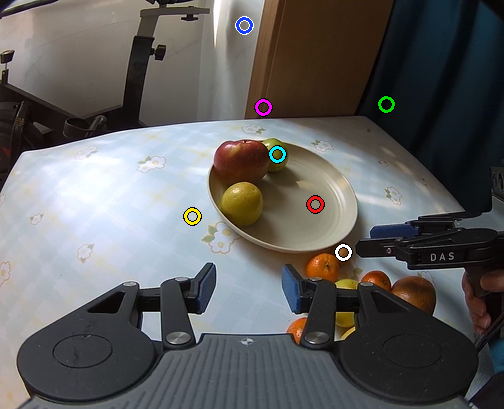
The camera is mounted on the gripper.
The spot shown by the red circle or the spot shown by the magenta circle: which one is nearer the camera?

spot shown by the red circle

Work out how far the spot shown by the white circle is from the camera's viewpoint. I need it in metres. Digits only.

0.240

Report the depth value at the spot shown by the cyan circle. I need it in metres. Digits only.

0.310

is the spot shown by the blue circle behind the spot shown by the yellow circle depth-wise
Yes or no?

yes

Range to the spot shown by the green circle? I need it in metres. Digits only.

0.546

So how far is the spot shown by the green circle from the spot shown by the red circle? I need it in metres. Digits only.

0.495

